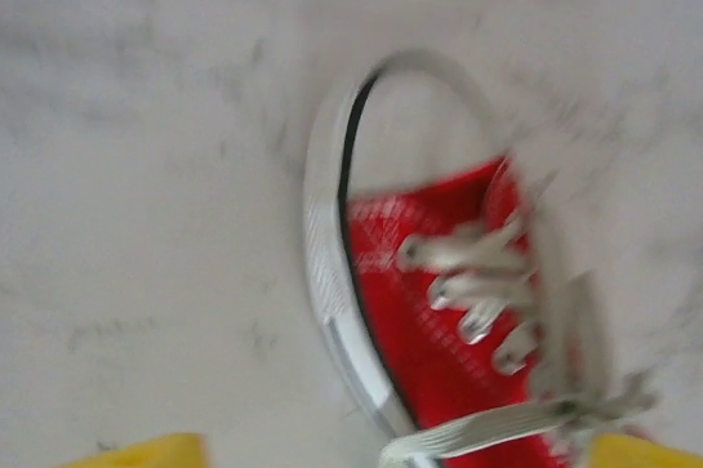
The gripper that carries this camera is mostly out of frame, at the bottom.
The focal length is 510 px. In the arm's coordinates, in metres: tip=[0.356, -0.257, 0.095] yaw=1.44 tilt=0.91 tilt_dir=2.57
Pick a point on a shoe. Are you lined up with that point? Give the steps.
Shoe: at (463, 337)
Spot straight below the gripper: (277, 453)
Offset right in the image ≈ 0.050 m
Offset up in the image ≈ 0.038 m
Image right, in the arm's axes = (cos(yaw), sin(yaw)) = (cos(1.44), sin(1.44)) = (0.130, 0.991)
Image up, in the arm's axes = (-sin(yaw), cos(yaw)) = (-0.991, 0.130)
Move = offset right × image right + offset up × image up = 0.050 × (0.130, 0.991) + 0.038 × (-0.991, 0.130) = (-0.031, 0.054) m
Target = tip + move = (0.356, -0.257) + (-0.031, 0.054) = (0.325, -0.203) m
Length of the move = √((-0.031)² + 0.054²) = 0.062 m
Lined up (within 0.02 m)? 0.062 ≥ 0.02, so no
